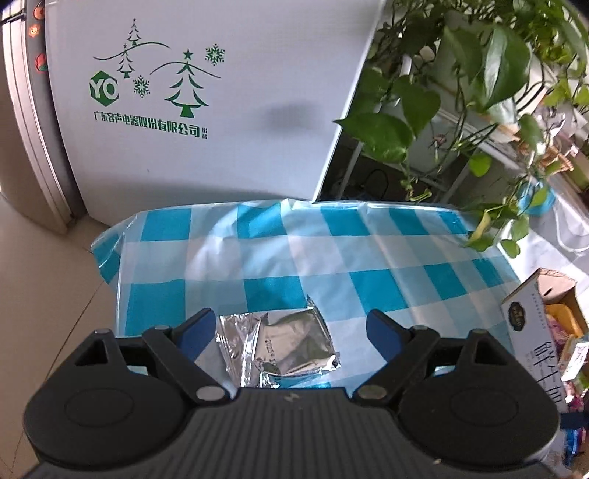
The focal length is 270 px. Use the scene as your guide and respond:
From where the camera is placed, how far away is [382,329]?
0.385 ft

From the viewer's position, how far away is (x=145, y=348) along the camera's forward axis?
0.081m

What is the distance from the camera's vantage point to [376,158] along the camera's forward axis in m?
0.236

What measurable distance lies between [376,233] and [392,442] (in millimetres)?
325

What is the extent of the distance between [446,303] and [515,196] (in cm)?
25.9

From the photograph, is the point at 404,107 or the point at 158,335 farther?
the point at 404,107

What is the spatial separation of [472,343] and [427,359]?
0.019m

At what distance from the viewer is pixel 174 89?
27.1cm

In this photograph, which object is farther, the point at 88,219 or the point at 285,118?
the point at 88,219

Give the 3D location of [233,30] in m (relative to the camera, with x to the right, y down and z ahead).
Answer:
(-0.058, -0.218, 0.208)

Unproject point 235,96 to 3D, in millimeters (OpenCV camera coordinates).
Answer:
(-62, -167, 268)

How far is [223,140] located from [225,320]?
0.219 meters

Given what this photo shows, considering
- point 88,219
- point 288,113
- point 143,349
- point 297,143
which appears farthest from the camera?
point 88,219

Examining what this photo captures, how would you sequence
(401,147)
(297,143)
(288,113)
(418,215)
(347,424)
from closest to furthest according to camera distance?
(347,424) → (401,147) → (288,113) → (297,143) → (418,215)

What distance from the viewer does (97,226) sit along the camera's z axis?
57.1 centimetres

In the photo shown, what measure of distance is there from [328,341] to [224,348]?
0.082m

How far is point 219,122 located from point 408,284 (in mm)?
294

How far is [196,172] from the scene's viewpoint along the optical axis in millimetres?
363

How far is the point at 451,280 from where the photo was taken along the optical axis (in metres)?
0.318

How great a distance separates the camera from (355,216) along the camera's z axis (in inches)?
14.25

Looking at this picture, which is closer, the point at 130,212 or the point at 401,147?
the point at 401,147

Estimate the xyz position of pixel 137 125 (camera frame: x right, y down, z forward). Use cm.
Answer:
(-22.1, -17.5, 32.0)

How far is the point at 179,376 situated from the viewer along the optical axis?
65 millimetres
